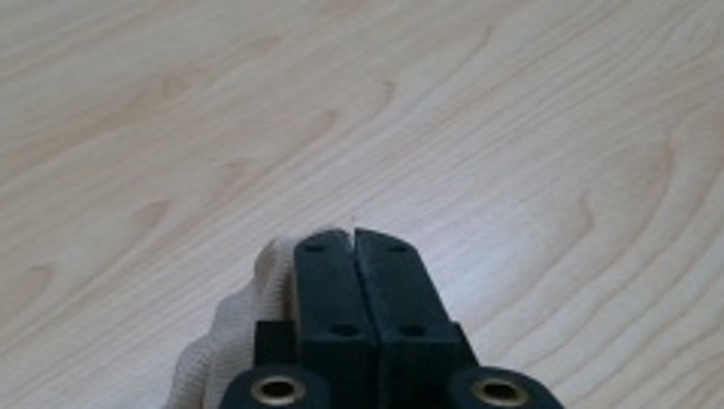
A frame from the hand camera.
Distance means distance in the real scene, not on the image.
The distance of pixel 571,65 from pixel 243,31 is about 15.5cm.
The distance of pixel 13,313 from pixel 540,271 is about 18.8cm.
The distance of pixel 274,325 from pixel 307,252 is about 1.6cm.
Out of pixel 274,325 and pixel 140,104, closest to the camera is pixel 274,325.
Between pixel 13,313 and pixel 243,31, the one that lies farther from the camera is pixel 243,31.
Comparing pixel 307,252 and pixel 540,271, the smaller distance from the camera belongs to pixel 307,252.
